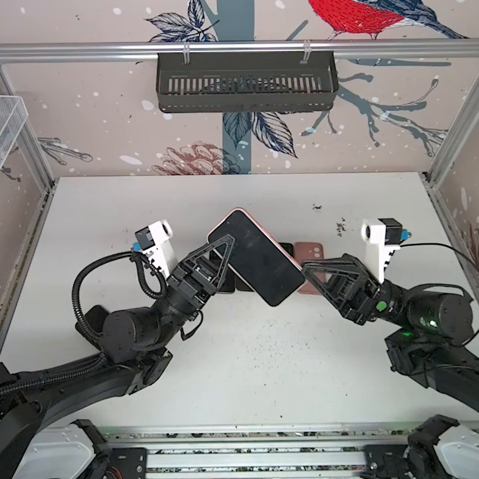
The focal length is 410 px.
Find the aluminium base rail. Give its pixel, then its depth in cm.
(185, 465), 75.5 cm
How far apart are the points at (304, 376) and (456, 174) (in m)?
0.771
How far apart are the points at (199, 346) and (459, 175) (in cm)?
90.3
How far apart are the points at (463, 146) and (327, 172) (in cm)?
38.0
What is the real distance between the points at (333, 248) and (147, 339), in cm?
66.3
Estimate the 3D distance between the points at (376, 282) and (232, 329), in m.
0.444
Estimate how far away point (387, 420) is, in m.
0.802
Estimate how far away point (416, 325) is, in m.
0.569
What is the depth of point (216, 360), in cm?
88.9
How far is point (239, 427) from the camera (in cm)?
81.4
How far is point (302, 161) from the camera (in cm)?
125.7
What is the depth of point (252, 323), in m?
0.946
